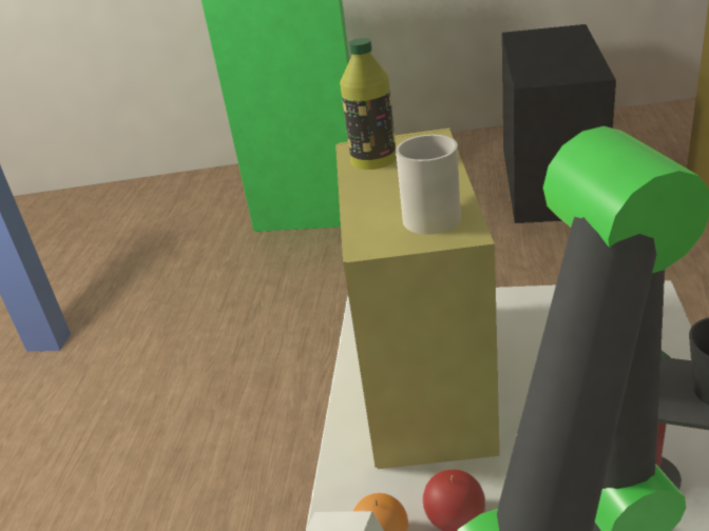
closer to camera: the bottle at <367, 109> or the mug at <428, 183>?
Answer: The mug
From where this photo was taken, how far away is the spot at pixel <75, 385>? A rough figure will do.
Answer: 276 cm
Determine the distance from the spot at pixel <420, 437> to the spot at pixel <339, 391>. A rough figure will do.
Answer: 21 cm
Quick one: depth of the spot at pixel <339, 391>? A rough figure will do.
Answer: 120 cm
